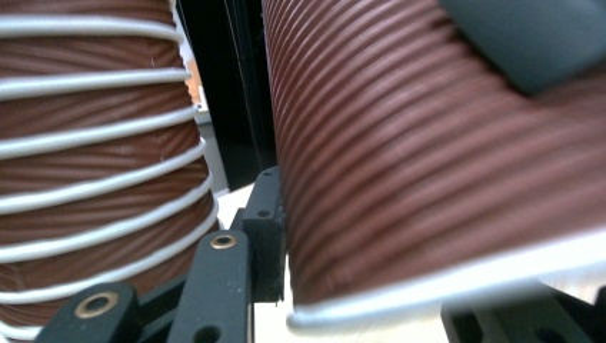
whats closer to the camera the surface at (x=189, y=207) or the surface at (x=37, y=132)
Comparing the surface at (x=189, y=207) with the surface at (x=37, y=132), the nearer to the camera is the surface at (x=37, y=132).
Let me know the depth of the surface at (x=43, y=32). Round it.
The distance between the lens and the surface at (x=43, y=32) is 3 in.
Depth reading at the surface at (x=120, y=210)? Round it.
The distance from the camera to the surface at (x=120, y=210) is 4 in.
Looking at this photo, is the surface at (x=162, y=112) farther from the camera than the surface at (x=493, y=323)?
Yes
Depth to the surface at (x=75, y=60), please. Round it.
The camera sees the surface at (x=75, y=60) at a depth of 3 in.
